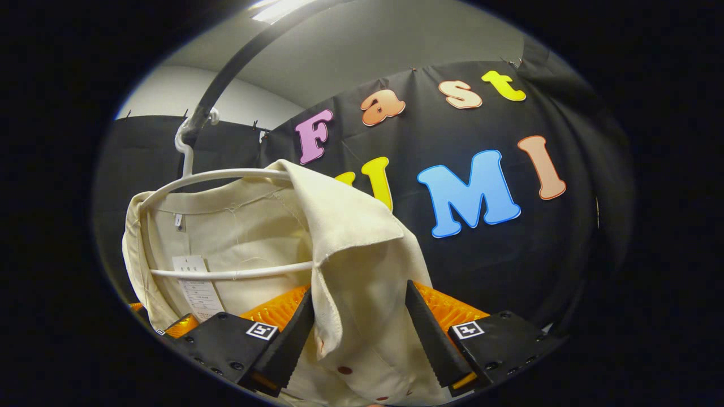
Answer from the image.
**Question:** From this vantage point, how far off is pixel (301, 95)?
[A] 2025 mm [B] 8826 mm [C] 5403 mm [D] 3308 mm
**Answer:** [A] 2025 mm

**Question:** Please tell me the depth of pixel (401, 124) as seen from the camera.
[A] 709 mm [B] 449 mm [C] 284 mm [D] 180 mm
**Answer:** [A] 709 mm

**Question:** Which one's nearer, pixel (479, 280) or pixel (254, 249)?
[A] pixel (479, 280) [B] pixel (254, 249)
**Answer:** [B] pixel (254, 249)

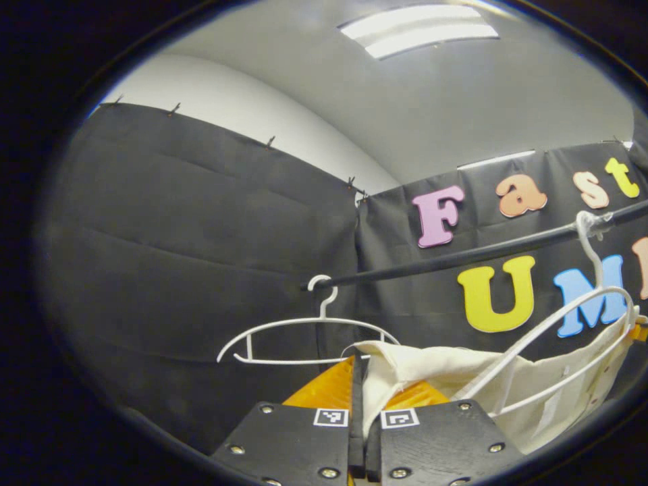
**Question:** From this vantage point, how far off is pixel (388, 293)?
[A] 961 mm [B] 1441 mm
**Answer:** [A] 961 mm

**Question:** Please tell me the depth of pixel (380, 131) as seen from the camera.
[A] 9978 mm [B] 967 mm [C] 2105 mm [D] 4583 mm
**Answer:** [C] 2105 mm

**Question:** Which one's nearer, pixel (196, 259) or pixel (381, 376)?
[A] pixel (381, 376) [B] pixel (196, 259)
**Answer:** [A] pixel (381, 376)

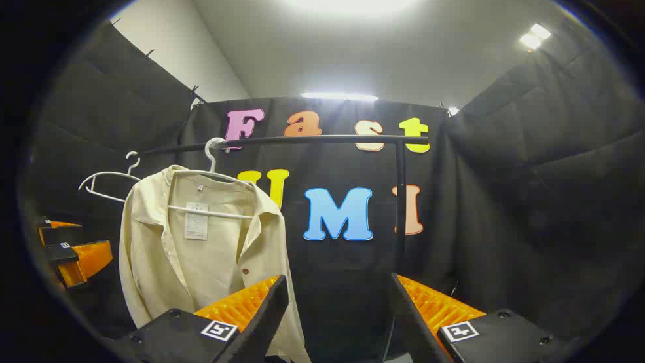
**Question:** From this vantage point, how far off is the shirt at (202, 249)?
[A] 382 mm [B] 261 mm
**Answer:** [A] 382 mm

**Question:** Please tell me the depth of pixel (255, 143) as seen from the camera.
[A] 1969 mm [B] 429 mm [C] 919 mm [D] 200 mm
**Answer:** [B] 429 mm

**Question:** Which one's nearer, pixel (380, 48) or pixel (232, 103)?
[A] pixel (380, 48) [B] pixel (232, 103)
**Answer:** [B] pixel (232, 103)

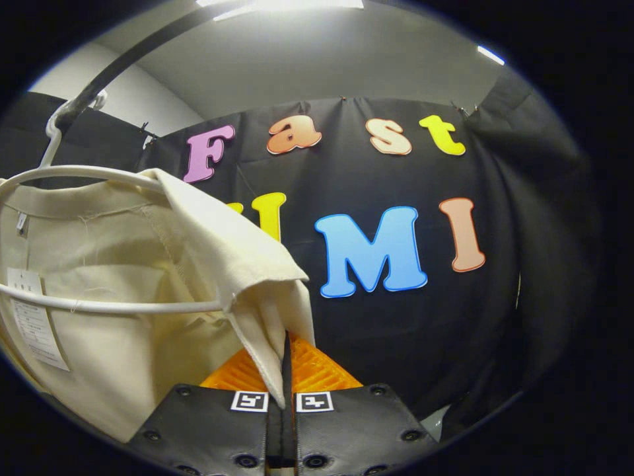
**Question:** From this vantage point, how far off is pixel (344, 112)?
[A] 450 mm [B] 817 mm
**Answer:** [B] 817 mm

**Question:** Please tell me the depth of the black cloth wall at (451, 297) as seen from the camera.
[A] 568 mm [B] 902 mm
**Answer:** [A] 568 mm

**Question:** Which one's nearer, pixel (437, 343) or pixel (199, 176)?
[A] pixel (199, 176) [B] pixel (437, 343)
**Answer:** [B] pixel (437, 343)

